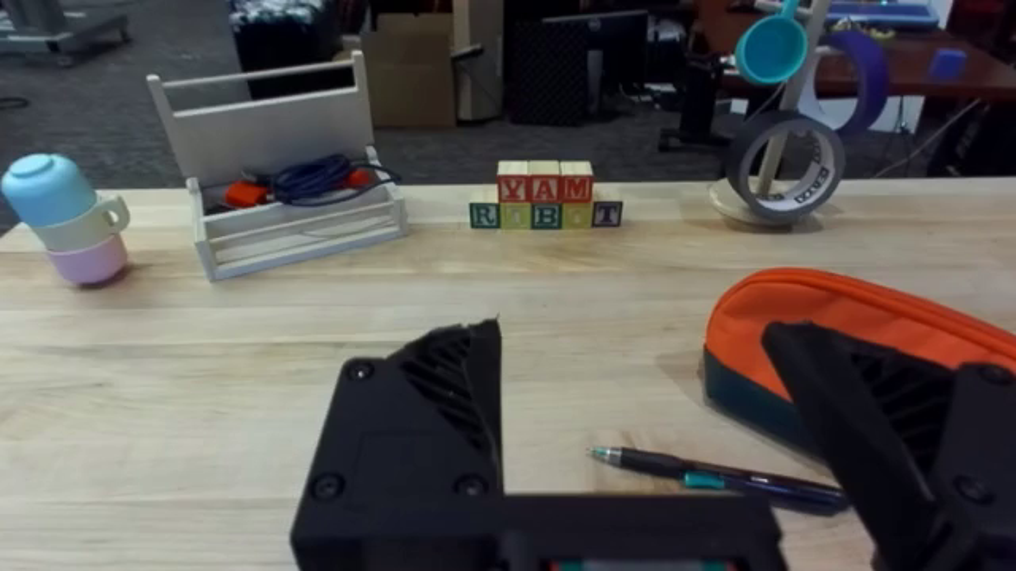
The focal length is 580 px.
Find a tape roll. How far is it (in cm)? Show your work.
Position in the image: (781, 206)
Opposite edges: (737, 134), (829, 195)
Span in the image = √((829 − 737)² + (195 − 134)²) = 110 px
Physical span ≈ 10.2 cm
Distance = focal length × physical span / span in the image = 580 × 10.2 / 110 = 53.8 cm
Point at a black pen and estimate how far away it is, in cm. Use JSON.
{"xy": [805, 497], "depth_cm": 32.1}
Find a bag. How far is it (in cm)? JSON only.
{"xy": [883, 316], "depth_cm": 31.9}
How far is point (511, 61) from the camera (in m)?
3.04
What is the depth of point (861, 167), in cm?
239.8
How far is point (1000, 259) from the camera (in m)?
0.53
